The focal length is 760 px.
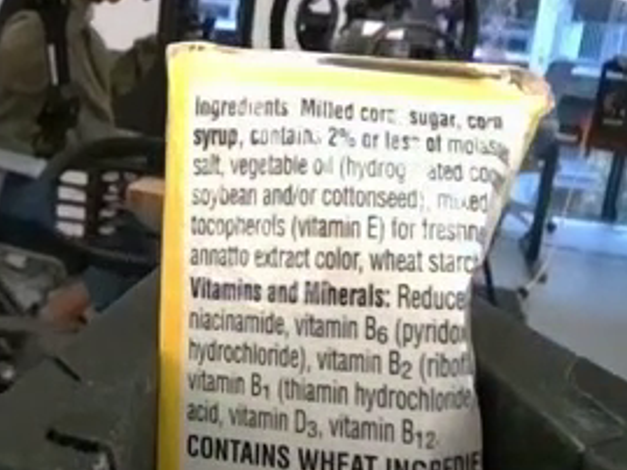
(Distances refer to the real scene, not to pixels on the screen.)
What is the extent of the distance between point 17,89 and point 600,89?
3126 millimetres

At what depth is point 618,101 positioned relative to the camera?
155.76 inches

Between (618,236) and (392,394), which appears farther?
(618,236)

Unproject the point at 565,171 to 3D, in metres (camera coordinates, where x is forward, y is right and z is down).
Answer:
(4.948, 1.575, -0.418)

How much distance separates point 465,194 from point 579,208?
5202 millimetres

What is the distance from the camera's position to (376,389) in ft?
0.26

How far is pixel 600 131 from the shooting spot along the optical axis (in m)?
4.01

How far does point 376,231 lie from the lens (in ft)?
0.27

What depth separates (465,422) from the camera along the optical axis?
7.9cm

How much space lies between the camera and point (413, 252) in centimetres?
8.1

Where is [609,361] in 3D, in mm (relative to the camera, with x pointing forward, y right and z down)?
(3337, 1218, 517)

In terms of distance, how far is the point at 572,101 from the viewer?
418.7 centimetres

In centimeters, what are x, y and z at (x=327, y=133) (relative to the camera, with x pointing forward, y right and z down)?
(8.1, 0.1, -1.1)

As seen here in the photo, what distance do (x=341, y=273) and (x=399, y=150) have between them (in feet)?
0.05

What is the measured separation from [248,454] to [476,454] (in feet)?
0.07

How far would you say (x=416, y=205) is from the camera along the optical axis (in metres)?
0.08

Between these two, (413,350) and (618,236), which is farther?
(618,236)

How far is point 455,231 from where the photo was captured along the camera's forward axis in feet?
0.27
